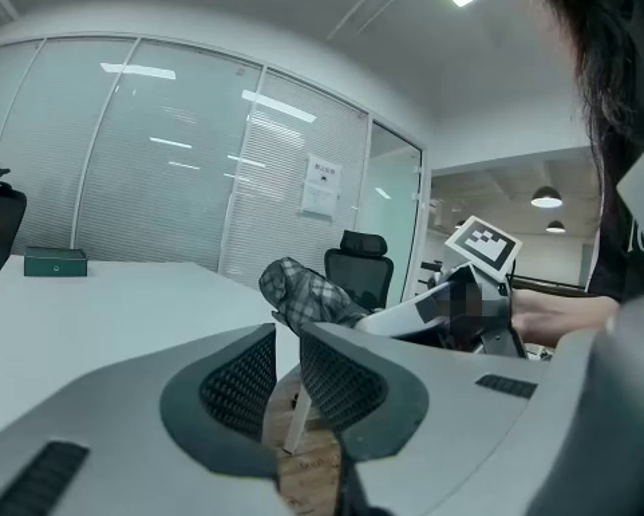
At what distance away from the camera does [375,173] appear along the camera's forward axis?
6.090 ft

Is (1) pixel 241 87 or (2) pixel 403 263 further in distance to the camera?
(2) pixel 403 263

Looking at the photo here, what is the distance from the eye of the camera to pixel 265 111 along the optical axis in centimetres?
121.0

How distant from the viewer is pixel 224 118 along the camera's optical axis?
1077mm

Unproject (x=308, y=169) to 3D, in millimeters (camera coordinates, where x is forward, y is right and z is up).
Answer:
(1466, -90, 682)

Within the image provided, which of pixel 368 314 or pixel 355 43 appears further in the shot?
pixel 355 43

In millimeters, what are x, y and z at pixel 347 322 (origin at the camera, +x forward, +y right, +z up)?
(185, 24, -58)

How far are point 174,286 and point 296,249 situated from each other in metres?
0.962

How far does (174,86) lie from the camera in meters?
0.837

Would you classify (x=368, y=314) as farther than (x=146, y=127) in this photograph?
No

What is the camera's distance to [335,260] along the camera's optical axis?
1346 millimetres

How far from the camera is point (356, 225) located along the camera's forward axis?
177.9 cm

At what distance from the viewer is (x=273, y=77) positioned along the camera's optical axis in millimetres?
1171

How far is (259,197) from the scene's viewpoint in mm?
1324

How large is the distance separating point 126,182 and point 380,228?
2151mm

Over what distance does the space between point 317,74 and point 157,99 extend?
52.71 inches

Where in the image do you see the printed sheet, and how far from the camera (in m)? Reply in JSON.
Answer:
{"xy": [317, 182], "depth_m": 1.528}

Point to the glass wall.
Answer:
[176,180]

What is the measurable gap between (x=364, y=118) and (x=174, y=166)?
1702 millimetres
